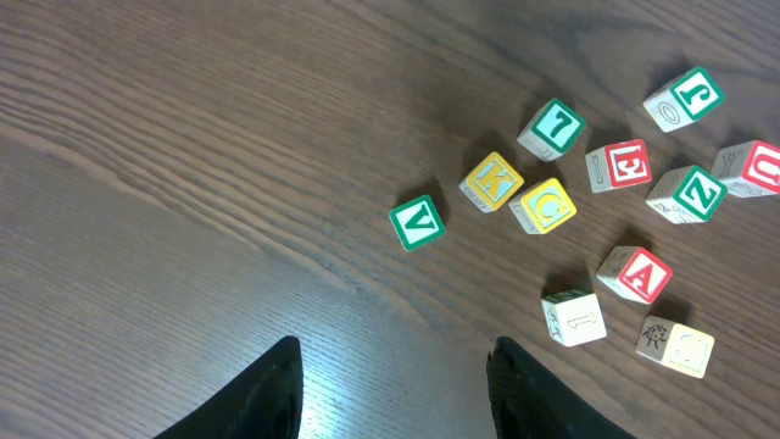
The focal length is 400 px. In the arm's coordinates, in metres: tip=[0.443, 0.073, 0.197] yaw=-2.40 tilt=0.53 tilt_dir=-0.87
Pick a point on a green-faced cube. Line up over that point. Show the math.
Green-faced cube: pixel (686, 195)
Going straight down, the gripper lands at: (384, 286)
Gap right in the image ≈ 0.208 m
Gap up in the image ≈ 0.067 m
Image right, in the arm's axes = (cos(yaw), sin(yaw)) = (cos(-2.40), sin(-2.40)) = (-0.737, -0.675)
Image up, in the arm's axes = (-sin(yaw), cos(yaw)) = (0.675, -0.737)
Move = gap right * image right + gap up * image up = 0.208 * (-0.737, -0.675) + 0.067 * (0.675, -0.737) = (-0.108, -0.190) m
Goal = tip + move = (0.443, 0.073) + (-0.108, -0.190) = (0.335, -0.117) m
Length of the move = sqrt((-0.108)^2 + (-0.190)^2) = 0.219 m
Lined up to begin with (within 0.02 m)? 0.219 >= 0.02, so no
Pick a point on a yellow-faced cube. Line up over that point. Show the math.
Yellow-faced cube: pixel (491, 183)
Going straight down, the gripper lands at: (384, 286)
Gap right in the image ≈ 0.073 m
Gap up in the image ≈ 0.073 m
Image right, in the arm's axes = (cos(yaw), sin(yaw)) = (cos(-2.40), sin(-2.40)) = (-0.737, -0.675)
Image up, in the arm's axes = (-sin(yaw), cos(yaw)) = (0.675, -0.737)
Move = gap right * image right + gap up * image up = 0.073 * (-0.737, -0.675) + 0.073 * (0.675, -0.737) = (-0.005, -0.103) m
Goal = tip + move = (0.443, 0.073) + (-0.005, -0.103) = (0.438, -0.030) m
Length of the move = sqrt((-0.005)^2 + (-0.103)^2) = 0.103 m
Lined up to begin with (within 0.02 m)? 0.103 >= 0.02, so no
